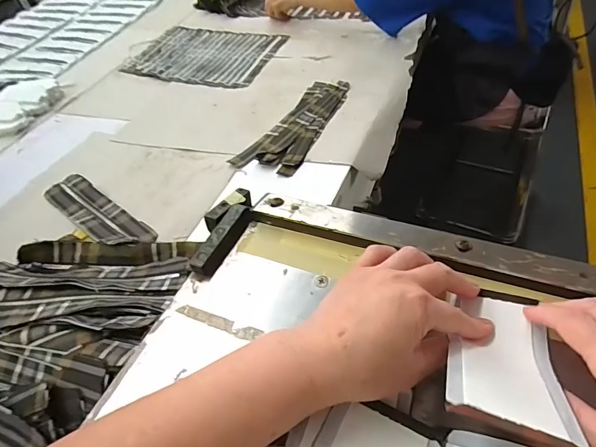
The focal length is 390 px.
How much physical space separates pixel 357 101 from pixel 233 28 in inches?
23.27

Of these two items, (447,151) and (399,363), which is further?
(447,151)

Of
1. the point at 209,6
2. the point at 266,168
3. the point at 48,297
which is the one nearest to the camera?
the point at 48,297

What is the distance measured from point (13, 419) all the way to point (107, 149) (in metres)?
0.556

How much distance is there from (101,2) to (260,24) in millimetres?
639

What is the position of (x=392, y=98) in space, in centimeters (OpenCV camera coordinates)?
(18.2, -23.8, 73.6)

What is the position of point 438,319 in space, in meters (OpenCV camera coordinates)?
(0.091, 0.062, 0.247)

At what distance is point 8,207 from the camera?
2.339 ft

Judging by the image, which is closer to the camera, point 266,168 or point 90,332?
point 90,332

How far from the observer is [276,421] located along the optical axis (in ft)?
0.715

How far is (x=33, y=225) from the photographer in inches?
29.76

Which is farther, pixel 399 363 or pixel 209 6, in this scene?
pixel 209 6

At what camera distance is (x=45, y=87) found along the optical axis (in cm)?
93.6

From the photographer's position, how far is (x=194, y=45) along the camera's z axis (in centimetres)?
107.6

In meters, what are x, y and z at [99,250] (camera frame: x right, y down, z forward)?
(-0.280, 0.039, 0.574)

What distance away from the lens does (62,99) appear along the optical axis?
99.4 centimetres

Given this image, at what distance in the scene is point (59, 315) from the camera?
447 mm

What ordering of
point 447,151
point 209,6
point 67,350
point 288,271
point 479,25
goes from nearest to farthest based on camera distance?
point 288,271, point 67,350, point 479,25, point 209,6, point 447,151

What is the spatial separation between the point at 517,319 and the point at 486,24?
2.939 feet

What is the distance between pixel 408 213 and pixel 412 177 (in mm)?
149

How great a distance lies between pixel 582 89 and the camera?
6.006 ft

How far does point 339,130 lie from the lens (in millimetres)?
689

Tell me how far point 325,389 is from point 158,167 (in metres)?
0.594
